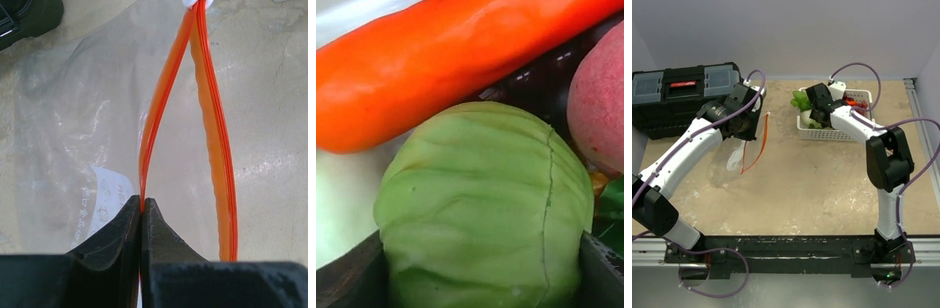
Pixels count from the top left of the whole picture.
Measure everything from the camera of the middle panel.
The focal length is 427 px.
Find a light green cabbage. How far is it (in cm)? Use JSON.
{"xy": [486, 217], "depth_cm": 10.5}
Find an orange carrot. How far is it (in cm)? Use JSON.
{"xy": [492, 19], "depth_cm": 13.7}
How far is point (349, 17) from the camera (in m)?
0.225
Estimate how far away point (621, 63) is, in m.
0.126
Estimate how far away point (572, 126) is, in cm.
14.2
